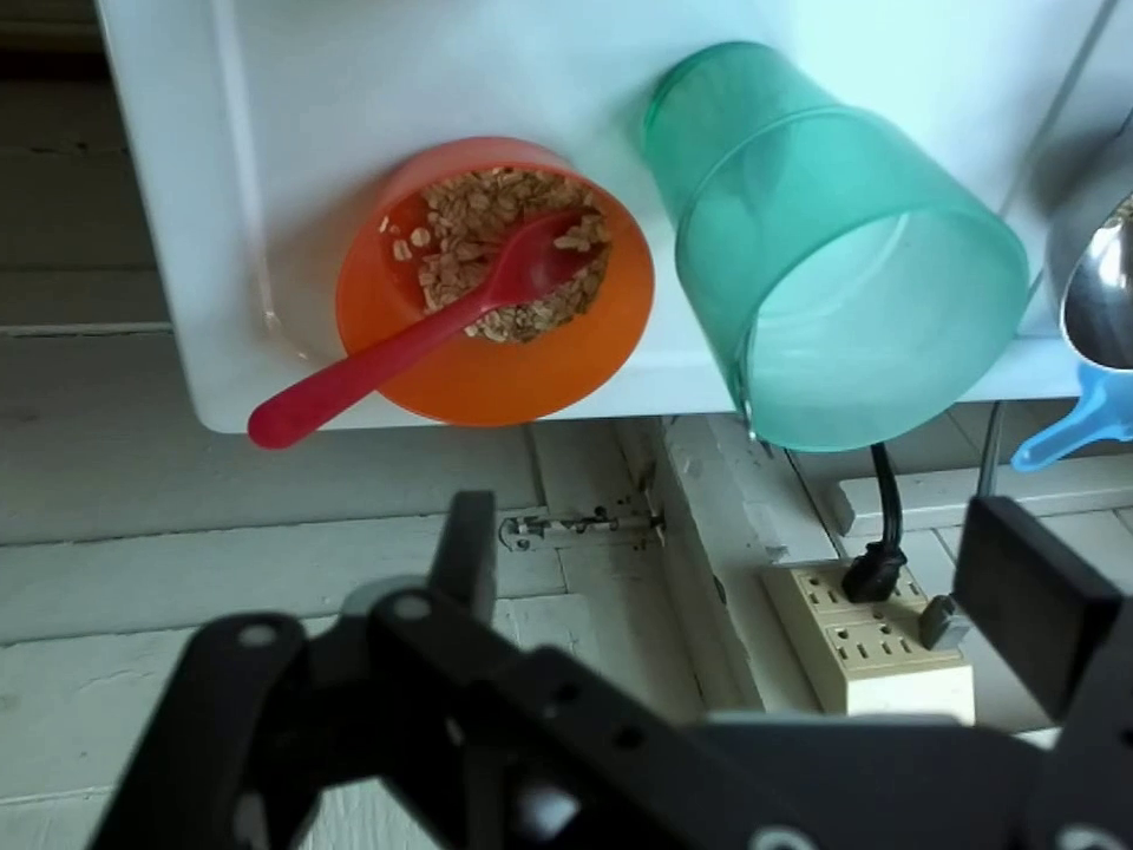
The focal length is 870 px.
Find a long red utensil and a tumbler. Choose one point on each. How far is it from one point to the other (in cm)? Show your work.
Long red utensil: at (388, 355), depth ~ 32.1 cm
Tumbler: at (813, 224), depth ~ 22.1 cm
Gap across the image ~ 13.1 cm
Depth gap = 32.1 - 22.1 = 10.0 cm
Distance = sqrt(gap across the image**2 + depth gap**2) = sqrt(13.1**2 + 10.0**2) = 16.5 cm
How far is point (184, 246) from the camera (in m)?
0.33
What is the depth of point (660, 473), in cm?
66.4
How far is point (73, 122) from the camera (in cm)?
105.6
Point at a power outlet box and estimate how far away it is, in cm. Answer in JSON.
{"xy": [878, 643], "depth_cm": 49.7}
